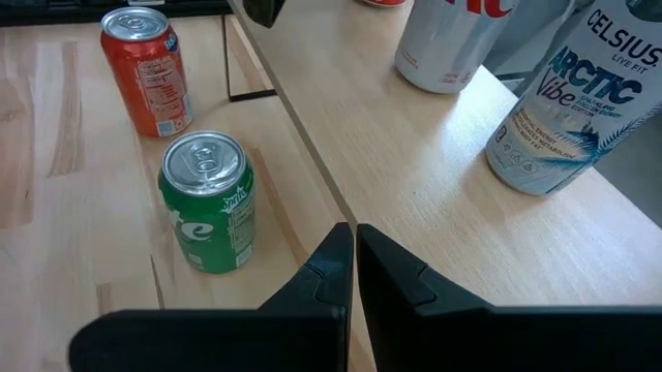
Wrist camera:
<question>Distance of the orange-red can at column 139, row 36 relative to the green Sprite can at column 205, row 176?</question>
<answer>Straight line: 16.8 centimetres.</answer>
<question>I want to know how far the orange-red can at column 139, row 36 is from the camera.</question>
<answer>It's roughly 28.9 centimetres from the lens.</answer>
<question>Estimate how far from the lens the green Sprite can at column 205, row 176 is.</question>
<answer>21.3 centimetres.</answer>
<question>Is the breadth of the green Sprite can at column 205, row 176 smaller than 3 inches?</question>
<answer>yes</answer>
